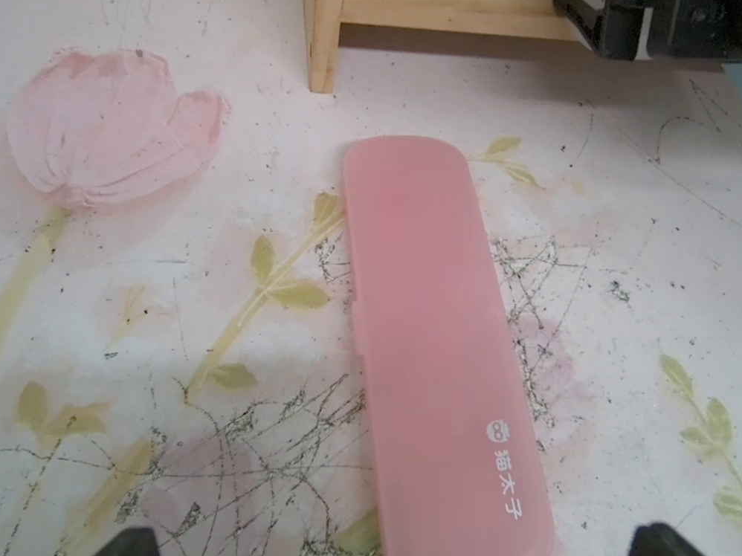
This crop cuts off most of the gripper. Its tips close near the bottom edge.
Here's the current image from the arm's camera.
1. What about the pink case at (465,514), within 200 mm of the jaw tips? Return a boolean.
True
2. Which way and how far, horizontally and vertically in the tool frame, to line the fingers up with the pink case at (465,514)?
30 mm right and 91 mm down
